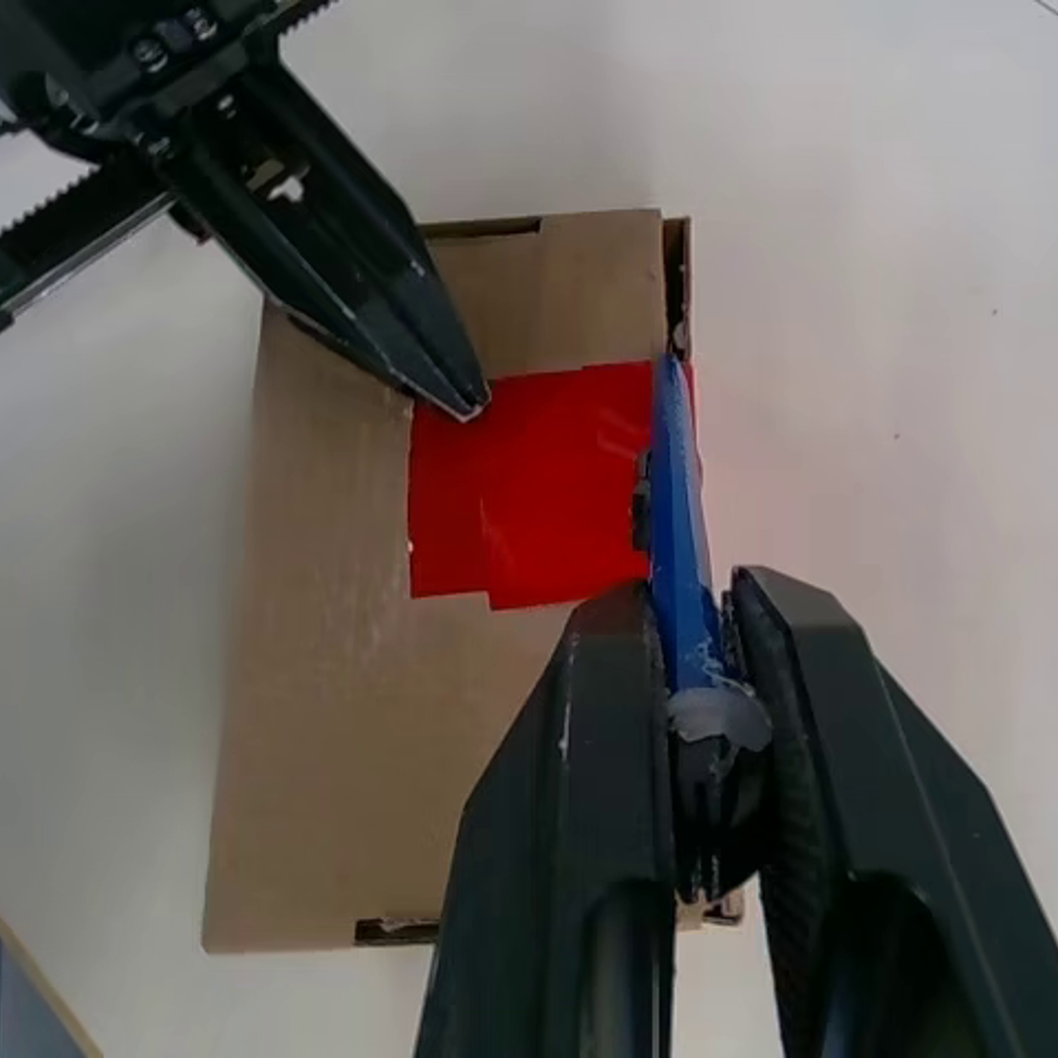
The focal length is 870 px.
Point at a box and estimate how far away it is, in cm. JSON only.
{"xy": [375, 695], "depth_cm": 15.3}
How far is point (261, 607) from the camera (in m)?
0.16
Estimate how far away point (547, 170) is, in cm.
26.7
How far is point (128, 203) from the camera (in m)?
0.17
